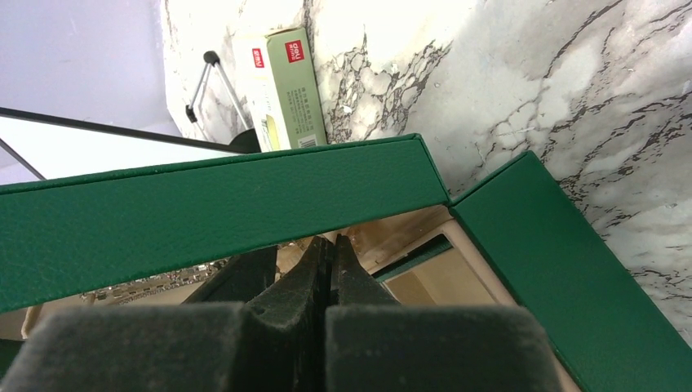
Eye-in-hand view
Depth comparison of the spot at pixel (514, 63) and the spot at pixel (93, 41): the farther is the spot at pixel (93, 41).
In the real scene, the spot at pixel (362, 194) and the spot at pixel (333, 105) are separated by 16 centimetres, point to point.
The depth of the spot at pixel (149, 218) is 9 centimetres.
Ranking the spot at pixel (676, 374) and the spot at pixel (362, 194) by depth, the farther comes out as the spot at pixel (676, 374).
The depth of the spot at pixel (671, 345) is 14 centimetres.
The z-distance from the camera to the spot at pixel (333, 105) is 25 centimetres.
